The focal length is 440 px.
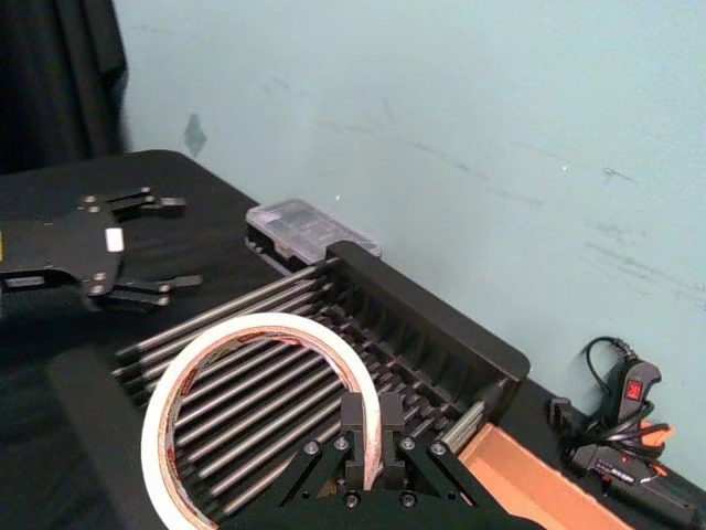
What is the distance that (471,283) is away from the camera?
1.509ft

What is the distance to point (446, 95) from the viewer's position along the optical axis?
0.41m

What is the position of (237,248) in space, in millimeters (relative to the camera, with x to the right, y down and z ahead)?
(-155, -30, 572)

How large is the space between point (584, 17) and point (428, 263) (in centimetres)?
26.4

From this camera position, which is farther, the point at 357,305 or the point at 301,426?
the point at 357,305

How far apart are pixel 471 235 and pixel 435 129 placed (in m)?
0.11

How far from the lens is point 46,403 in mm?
351

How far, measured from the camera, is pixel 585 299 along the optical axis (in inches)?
14.91

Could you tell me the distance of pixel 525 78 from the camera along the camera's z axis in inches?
13.88

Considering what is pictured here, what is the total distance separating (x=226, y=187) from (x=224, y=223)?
12.1 centimetres

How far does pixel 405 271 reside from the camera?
521mm

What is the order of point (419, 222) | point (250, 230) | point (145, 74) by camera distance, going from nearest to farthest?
point (419, 222)
point (250, 230)
point (145, 74)

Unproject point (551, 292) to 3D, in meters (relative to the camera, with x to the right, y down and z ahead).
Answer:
(0.180, 0.019, 0.399)

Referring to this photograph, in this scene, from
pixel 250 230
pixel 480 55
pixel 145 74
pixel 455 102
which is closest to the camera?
pixel 480 55

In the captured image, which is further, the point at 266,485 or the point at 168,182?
the point at 168,182

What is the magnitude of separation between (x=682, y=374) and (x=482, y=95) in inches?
11.17

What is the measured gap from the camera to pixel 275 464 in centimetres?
32.7

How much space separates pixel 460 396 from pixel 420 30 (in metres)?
0.34

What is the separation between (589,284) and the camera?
372 mm

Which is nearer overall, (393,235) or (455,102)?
(455,102)

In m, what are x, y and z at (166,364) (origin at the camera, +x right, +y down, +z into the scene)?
(-0.151, 0.074, 0.343)

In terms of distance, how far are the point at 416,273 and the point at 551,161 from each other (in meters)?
0.20

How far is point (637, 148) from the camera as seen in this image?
0.32 metres
